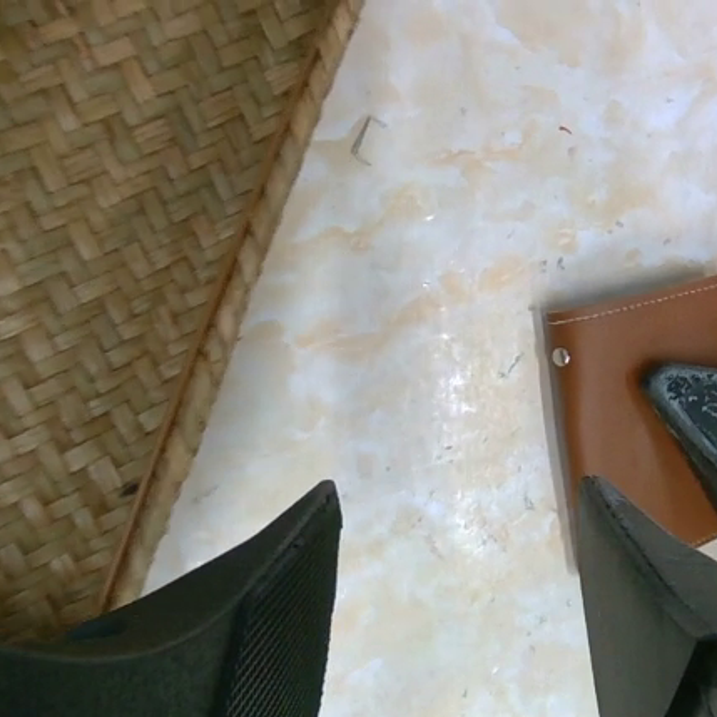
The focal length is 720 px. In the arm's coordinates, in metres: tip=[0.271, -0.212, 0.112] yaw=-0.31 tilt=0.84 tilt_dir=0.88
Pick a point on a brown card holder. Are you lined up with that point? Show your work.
Brown card holder: at (679, 325)
Where the gripper would land, going straight down: (349, 430)
Offset right in the image ≈ 0.118 m
Offset up in the image ≈ 0.035 m
Image right, in the arm's axes = (cos(yaw), sin(yaw)) = (cos(-0.31), sin(-0.31)) = (0.952, -0.305)
Image up, in the arm's axes = (-sin(yaw), cos(yaw)) = (0.305, 0.952)
Move = offset right * image right + offset up * image up = 0.118 * (0.952, -0.305) + 0.035 * (0.305, 0.952) = (0.123, -0.003) m
Target = tip + move = (0.271, -0.212) + (0.123, -0.003) = (0.394, -0.215) m
Distance to move = sqrt(0.123^2 + (-0.003)^2) = 0.123 m
Lined up (within 0.02 m)? 0.123 >= 0.02, so no
